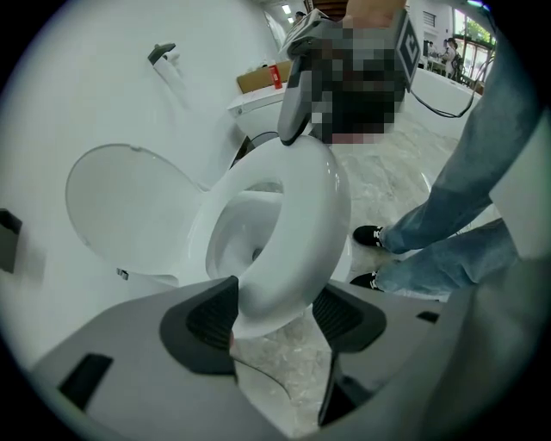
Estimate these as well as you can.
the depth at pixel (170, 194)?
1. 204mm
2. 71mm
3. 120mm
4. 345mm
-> 4
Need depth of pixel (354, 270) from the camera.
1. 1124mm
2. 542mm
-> 2
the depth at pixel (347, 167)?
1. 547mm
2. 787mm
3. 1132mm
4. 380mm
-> 2
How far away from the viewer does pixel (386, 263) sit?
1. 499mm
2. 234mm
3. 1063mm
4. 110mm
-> 1
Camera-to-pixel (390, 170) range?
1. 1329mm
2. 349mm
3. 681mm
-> 3
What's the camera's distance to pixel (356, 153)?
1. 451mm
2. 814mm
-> 2
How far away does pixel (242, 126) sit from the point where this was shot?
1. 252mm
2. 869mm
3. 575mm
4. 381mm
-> 2
